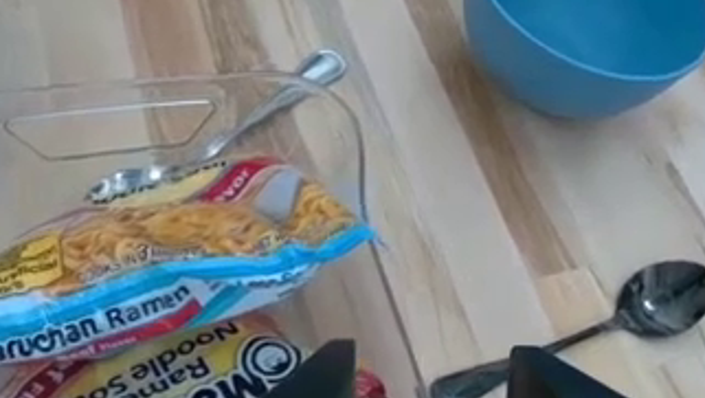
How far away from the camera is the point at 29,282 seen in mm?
212

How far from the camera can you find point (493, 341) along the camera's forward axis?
0.35m

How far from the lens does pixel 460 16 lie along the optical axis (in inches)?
18.77

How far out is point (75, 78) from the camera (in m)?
0.39

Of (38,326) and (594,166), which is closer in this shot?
(38,326)

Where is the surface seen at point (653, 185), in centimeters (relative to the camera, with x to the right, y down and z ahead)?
(18.3, -0.8, 43.1)

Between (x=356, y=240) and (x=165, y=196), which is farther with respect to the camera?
(x=165, y=196)

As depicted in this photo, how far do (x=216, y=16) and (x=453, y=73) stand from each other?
0.15m

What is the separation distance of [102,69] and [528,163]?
244mm

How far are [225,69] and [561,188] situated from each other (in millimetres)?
204

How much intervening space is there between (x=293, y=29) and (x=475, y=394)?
24.0 centimetres

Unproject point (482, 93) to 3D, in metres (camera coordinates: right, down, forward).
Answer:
(0.080, -0.064, 0.443)

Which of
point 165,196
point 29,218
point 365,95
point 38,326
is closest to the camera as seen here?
point 38,326

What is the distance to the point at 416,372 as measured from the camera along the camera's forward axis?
334mm

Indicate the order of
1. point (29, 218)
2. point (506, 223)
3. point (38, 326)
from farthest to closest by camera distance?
point (506, 223)
point (29, 218)
point (38, 326)

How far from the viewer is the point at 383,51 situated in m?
0.44

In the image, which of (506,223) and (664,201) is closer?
(506,223)

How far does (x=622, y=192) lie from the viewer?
0.42 meters

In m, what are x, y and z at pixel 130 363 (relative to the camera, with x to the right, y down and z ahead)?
(-0.076, 0.057, 0.244)

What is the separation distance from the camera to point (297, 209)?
0.757 ft

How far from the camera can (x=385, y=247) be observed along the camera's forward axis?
0.37m

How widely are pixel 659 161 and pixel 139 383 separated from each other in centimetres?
34.5

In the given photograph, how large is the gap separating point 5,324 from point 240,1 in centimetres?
28.6
